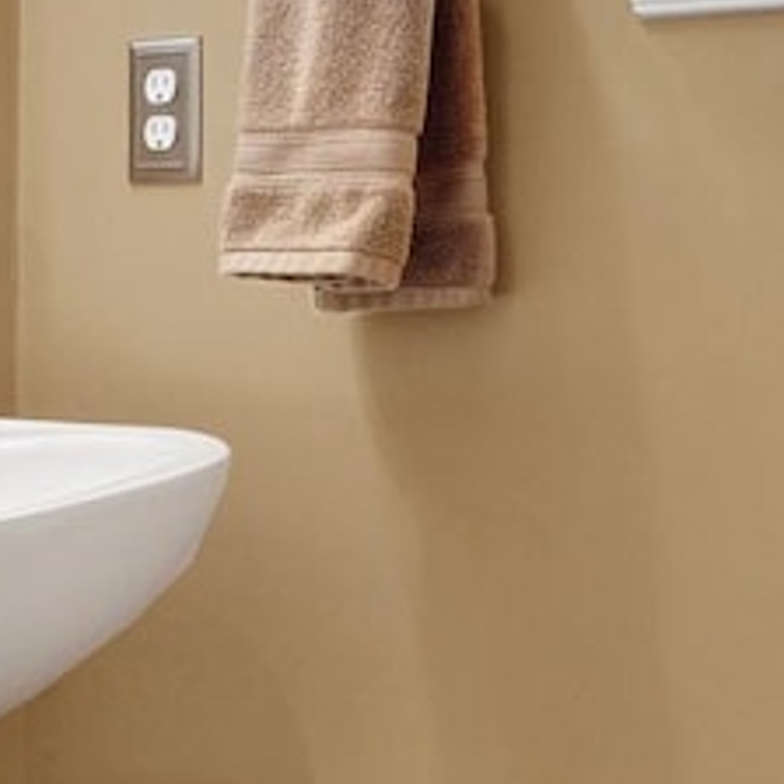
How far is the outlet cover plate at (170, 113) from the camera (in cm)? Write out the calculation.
Opposite edges: (165, 39), (165, 188)
True span ≈ 13.5 cm
Span in the image = 188 - 39 = 149 px
Focal length ≈ 1700 px
Depth = focal length × true span / span in the image = 1700 × 13.5 / 149 = 154.0 cm
